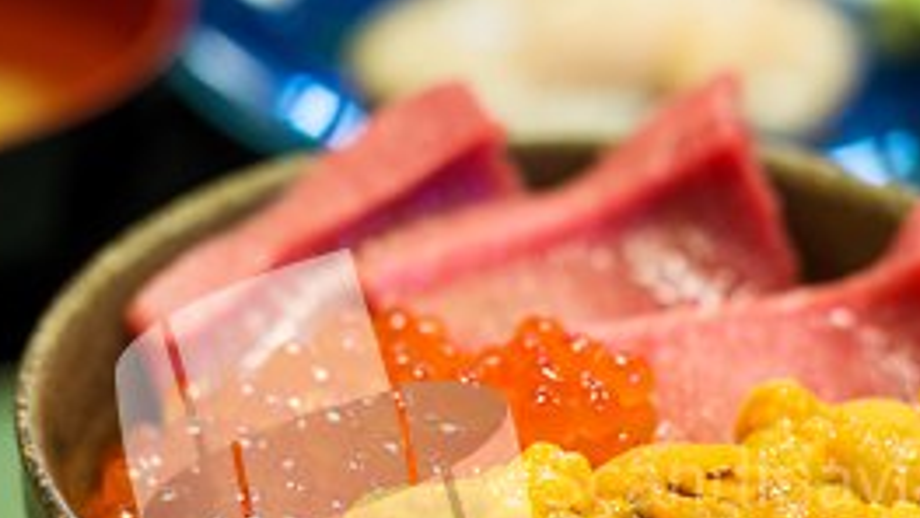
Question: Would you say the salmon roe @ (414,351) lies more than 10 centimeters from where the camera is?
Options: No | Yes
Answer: Yes

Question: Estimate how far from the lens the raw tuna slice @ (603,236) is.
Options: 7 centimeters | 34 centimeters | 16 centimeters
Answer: 34 centimeters

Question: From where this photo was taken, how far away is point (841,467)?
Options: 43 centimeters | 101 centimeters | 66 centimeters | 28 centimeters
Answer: 28 centimeters

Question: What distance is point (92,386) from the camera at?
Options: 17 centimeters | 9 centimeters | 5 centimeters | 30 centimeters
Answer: 30 centimeters

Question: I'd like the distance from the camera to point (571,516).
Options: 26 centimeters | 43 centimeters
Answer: 26 centimeters

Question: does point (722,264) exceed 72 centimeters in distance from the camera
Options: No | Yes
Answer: No

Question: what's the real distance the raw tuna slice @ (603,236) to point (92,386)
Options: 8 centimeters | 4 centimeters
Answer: 8 centimeters

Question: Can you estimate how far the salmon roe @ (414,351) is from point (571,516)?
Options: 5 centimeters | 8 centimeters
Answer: 5 centimeters

